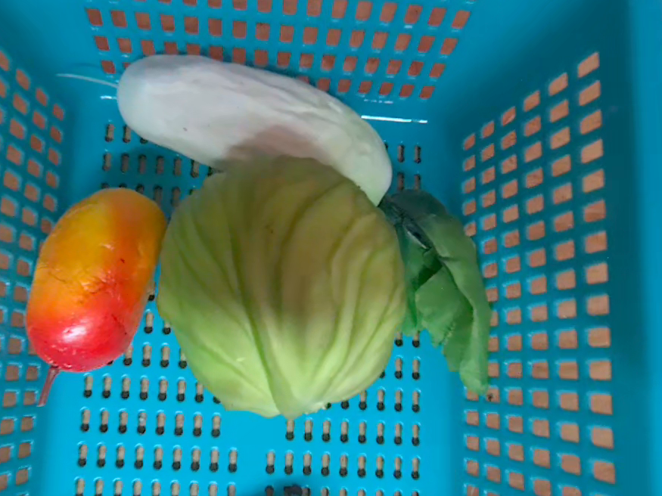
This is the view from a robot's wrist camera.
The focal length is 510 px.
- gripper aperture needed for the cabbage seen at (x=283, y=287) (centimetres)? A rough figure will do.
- Roughly 9 centimetres.
